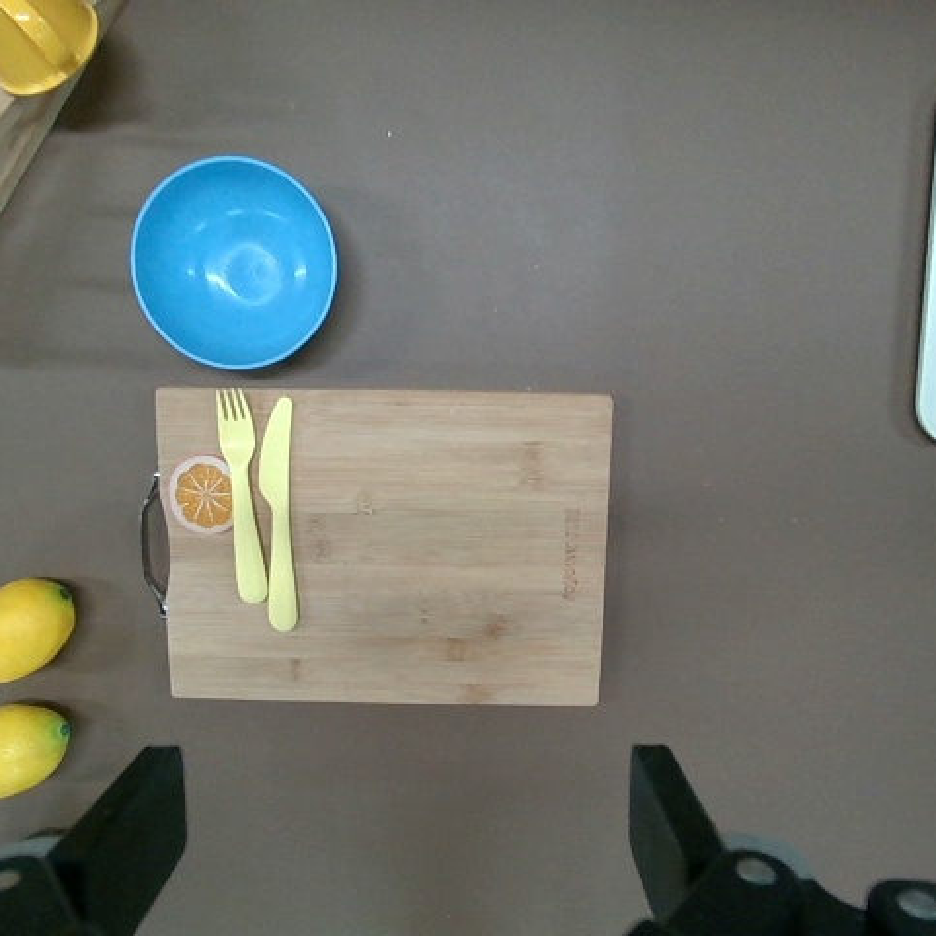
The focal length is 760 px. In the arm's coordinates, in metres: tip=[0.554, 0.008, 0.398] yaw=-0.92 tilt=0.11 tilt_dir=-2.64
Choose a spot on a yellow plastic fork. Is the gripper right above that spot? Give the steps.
Yellow plastic fork: at (236, 428)
Going straight down, the gripper lands at: (450, 459)
Gap right in the image ≈ -0.153 m
Gap up in the image ≈ 0.026 m
Image right, in the arm's axes = (cos(yaw), sin(yaw)) = (cos(-0.92), sin(-0.92)) = (0.606, -0.796)
Image up, in the arm's axes = (-sin(yaw), cos(yaw)) = (0.796, 0.606)
Move = gap right × image right + gap up × image up = -0.153 × (0.606, -0.796) + 0.026 × (0.796, 0.606) = (-0.072, 0.138) m
Goal = tip + move = (0.554, 0.008) + (-0.072, 0.138) = (0.482, 0.146) m
Length of the move = √((-0.072)² + 0.138²) = 0.156 m
Lined up (within 0.02 m)? 0.156 ≥ 0.02, so no
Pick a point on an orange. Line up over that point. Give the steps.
Orange: at (201, 496)
Going straight down, the gripper lands at: (450, 459)
Gap right in the image ≈ -0.181 m
Gap up in the image ≈ -0.023 m
Image right, in the arm's axes = (cos(yaw), sin(yaw)) = (cos(-0.92), sin(-0.92)) = (0.606, -0.796)
Image up, in the arm's axes = (-sin(yaw), cos(yaw)) = (0.796, 0.606)
Move = gap right × image right + gap up × image up = -0.181 × (0.606, -0.796) + (-0.023) × (0.796, 0.606) = (-0.128, 0.130) m
Goal = tip + move = (0.554, 0.008) + (-0.128, 0.130) = (0.426, 0.138) m
Length of the move = √((-0.128)² + 0.130²) = 0.182 m
Lined up before moving (within 0.02 m)? 0.182 ≥ 0.02, so no
